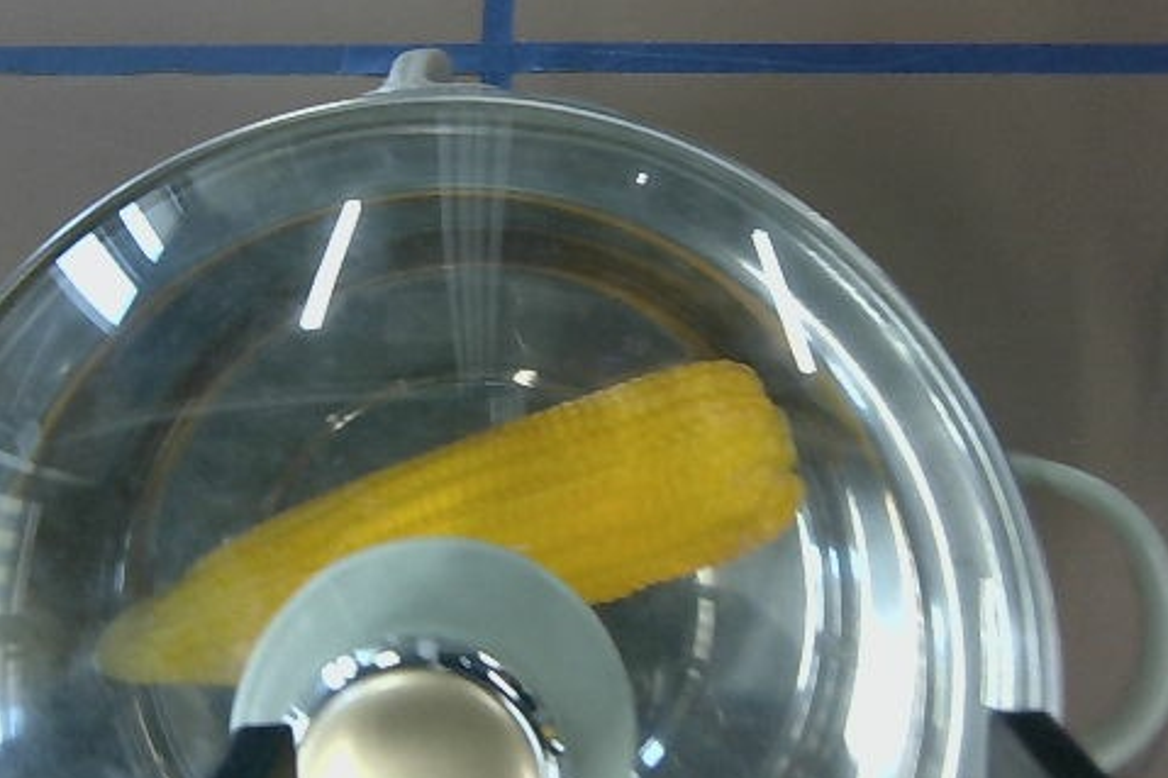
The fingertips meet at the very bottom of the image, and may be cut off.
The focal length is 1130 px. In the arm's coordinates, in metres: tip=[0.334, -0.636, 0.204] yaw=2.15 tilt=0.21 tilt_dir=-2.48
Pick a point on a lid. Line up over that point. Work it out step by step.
Lid: pixel (437, 237)
Where the gripper would land: (624, 689)
Error right in the picture ≈ -0.040 m
Error up in the picture ≈ 0.093 m
Picture right, in the arm's axes = (cos(yaw), sin(yaw)) = (cos(2.15), sin(2.15)) = (-0.547, 0.837)
Picture up, in the arm's axes = (-sin(yaw), cos(yaw)) = (-0.837, -0.547)
Move = error right · picture right + error up · picture up = -0.040 · (-0.547, 0.837) + 0.093 · (-0.837, -0.547) = (-0.056, -0.084) m
Target = tip + move = (0.334, -0.636) + (-0.056, -0.084) = (0.278, -0.720) m
Distance to move = √((-0.056)² + (-0.084)²) = 0.101 m
Lined up before moving (within 0.02 m)? 0.101 ≥ 0.02, so no
